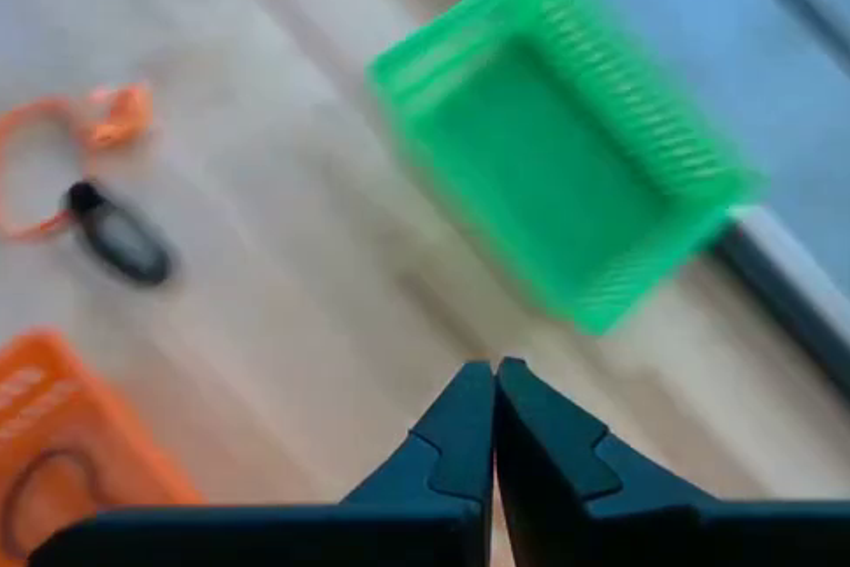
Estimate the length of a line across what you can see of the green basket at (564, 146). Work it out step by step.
Actual size ≈ 15.0 cm
Edge pixels: (447, 12), (674, 266)
Size in pixels = √((674 - 447)² + (266 - 12)²) = 341 px
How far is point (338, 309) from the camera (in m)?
0.27
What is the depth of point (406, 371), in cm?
27.4
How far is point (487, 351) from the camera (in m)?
0.28
